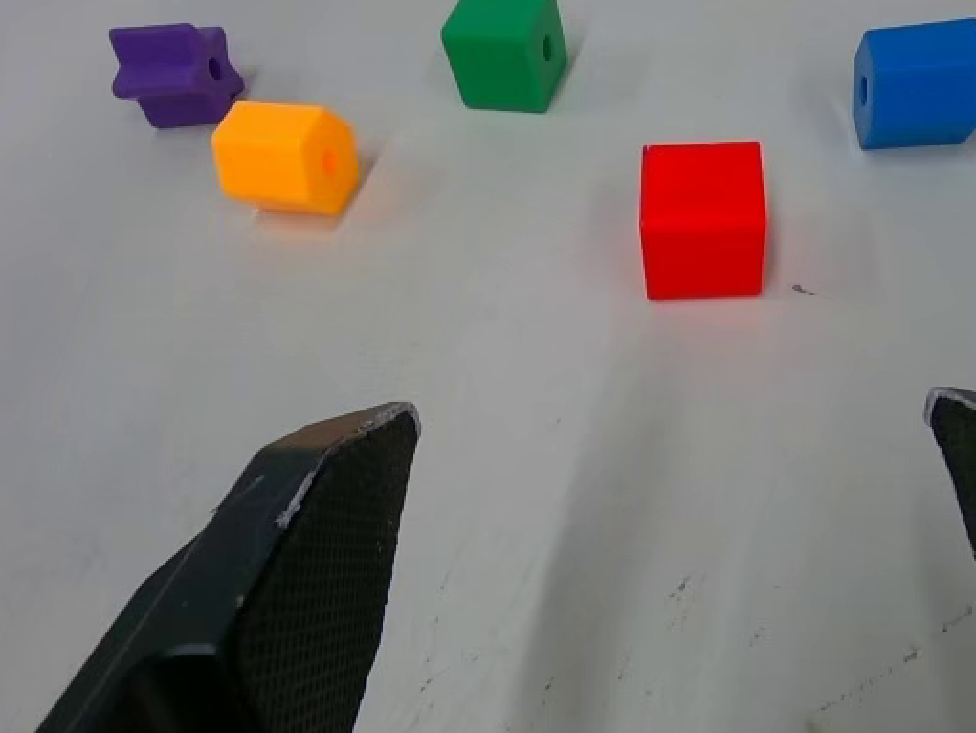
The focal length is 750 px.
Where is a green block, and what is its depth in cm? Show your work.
Pixel: (502, 37)
Opposite edges: (444, 47), (563, 47)
Size in pixels = 563 − 444 = 119 px
Real size ≈ 3.8 cm
Depth = focal length × real size / size in pixels = 750 × 3.8 / 119 = 23.9 cm
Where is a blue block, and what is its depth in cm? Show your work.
Pixel: (923, 73)
Opposite edges: (918, 26), (926, 145)
Size in pixels = √((926 − 918)² + (145 − 26)²) = 119 px
Real size ≈ 3.1 cm
Depth = focal length × real size / size in pixels = 750 × 3.1 / 119 = 19.5 cm
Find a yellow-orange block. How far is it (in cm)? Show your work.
Pixel: (286, 155)
Opposite edges: (280, 209), (289, 105)
Size in pixels = √((289 − 280)² + (209 − 105)²) = 104 px
Real size ≈ 3.0 cm
Depth = focal length × real size / size in pixels = 750 × 3.0 / 104 = 21.6 cm
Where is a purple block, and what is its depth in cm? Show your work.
Pixel: (175, 69)
Opposite edges: (174, 25), (181, 125)
Size in pixels = √((181 − 174)² + (125 − 25)²) = 100 px
Real size ≈ 3.2 cm
Depth = focal length × real size / size in pixels = 750 × 3.2 / 100 = 24.0 cm
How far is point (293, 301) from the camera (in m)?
0.20
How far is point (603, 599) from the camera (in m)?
0.15
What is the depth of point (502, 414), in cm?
17.5
